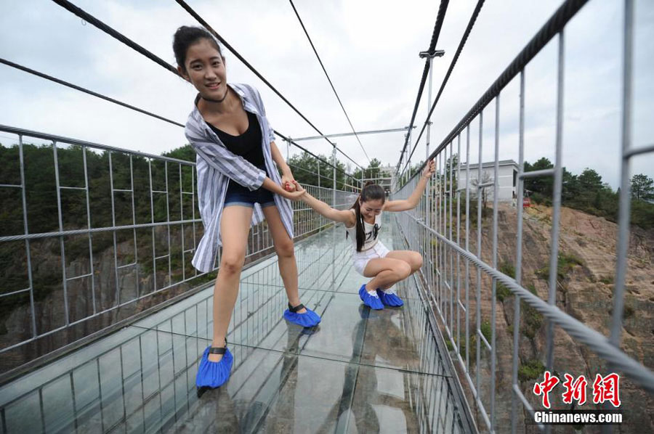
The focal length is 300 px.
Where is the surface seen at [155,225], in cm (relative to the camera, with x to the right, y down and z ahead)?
(-125, 6, 215)

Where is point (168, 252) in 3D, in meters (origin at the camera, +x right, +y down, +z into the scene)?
(-1.24, 0.28, 2.32)

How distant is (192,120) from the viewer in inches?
53.7

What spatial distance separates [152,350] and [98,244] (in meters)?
13.1

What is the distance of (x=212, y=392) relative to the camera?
121cm

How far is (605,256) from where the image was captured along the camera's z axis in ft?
34.4

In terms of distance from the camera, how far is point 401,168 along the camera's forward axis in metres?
8.48

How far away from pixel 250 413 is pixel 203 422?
0.16 m

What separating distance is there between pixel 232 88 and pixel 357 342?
1480 mm

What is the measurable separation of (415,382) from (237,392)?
75cm

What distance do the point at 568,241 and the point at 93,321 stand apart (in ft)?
67.6

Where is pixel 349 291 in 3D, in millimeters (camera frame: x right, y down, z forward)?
(183, 616, 2451)

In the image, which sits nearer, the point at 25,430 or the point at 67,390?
the point at 25,430

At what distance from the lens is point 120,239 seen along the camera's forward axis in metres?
15.0

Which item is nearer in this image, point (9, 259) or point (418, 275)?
point (418, 275)

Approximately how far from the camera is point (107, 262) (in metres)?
12.8

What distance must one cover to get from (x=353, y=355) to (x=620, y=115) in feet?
4.52

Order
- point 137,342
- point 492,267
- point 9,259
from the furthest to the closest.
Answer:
point 9,259 > point 137,342 > point 492,267

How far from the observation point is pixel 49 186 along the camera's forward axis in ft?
5.08

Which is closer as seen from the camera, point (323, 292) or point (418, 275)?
point (323, 292)

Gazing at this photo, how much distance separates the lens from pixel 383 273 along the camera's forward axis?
2014 mm

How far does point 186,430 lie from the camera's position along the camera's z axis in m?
1.02

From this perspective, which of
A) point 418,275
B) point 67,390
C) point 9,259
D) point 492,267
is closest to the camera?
point 492,267
